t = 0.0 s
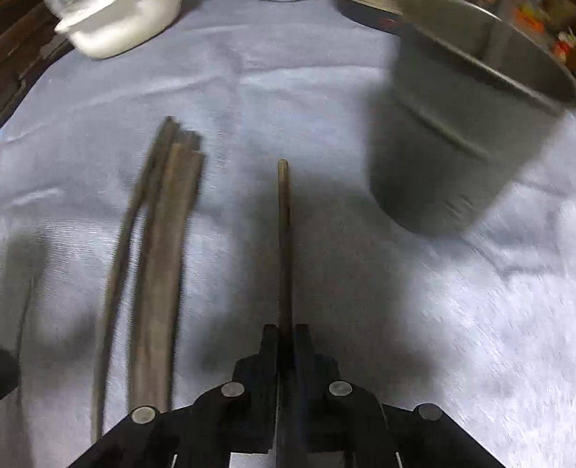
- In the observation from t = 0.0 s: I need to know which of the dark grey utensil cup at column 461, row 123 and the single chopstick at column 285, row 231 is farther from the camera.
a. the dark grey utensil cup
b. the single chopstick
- b.
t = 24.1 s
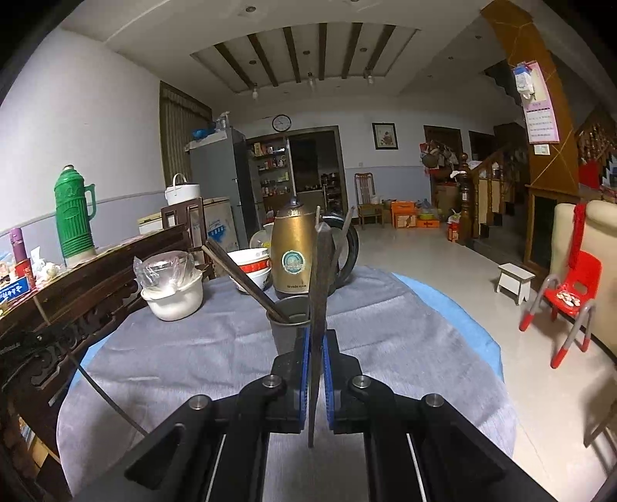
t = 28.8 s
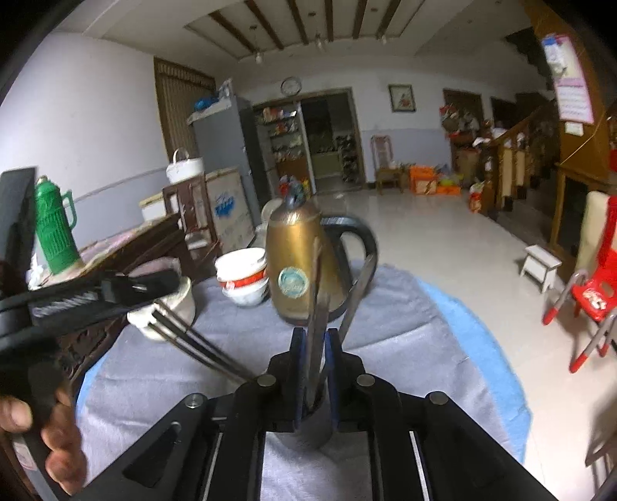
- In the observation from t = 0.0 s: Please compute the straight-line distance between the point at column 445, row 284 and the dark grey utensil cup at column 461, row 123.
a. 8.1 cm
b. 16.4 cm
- a.
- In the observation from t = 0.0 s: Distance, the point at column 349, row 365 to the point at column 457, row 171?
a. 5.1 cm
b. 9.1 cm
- b.
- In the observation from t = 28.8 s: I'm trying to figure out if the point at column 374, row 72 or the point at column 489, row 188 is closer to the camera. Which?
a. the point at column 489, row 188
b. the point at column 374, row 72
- a.
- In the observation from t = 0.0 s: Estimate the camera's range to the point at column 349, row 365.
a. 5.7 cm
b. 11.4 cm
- b.
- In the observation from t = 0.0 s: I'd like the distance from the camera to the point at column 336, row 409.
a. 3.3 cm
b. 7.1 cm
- b.
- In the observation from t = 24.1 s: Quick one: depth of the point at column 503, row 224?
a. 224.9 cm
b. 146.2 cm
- a.
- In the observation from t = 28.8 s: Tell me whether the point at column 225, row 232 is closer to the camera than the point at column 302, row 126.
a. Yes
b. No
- a.
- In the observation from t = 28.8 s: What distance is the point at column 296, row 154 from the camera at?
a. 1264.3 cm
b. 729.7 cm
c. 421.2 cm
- c.
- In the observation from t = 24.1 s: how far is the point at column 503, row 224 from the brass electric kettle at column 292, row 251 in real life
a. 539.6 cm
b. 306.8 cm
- b.
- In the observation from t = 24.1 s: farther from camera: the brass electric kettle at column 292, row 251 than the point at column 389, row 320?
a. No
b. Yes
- b.
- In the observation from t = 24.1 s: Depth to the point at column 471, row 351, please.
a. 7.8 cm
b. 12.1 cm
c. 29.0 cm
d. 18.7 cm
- c.
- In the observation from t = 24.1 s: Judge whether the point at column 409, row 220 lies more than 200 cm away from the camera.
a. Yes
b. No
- a.
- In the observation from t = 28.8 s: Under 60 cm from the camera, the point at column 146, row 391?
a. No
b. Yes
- b.
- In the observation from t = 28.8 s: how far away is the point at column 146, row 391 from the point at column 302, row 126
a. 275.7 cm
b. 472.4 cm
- b.
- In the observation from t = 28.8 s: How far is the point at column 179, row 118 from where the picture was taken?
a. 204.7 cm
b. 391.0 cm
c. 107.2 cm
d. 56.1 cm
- a.
